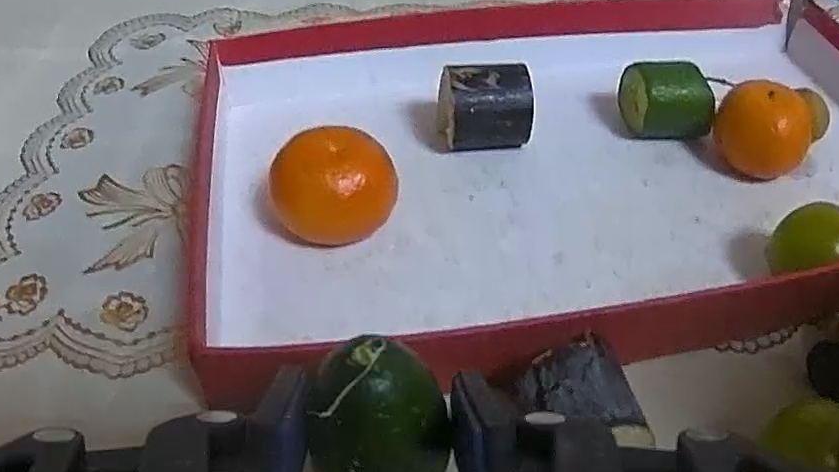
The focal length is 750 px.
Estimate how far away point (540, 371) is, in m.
0.184
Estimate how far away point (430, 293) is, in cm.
24.5
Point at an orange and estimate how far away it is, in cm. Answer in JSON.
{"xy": [332, 185], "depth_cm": 24.7}
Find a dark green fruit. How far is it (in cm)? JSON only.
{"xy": [377, 430], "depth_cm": 12.9}
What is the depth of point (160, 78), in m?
0.373
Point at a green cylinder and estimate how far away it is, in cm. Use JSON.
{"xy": [665, 100], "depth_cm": 29.0}
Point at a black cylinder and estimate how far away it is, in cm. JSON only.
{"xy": [487, 105], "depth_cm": 28.3}
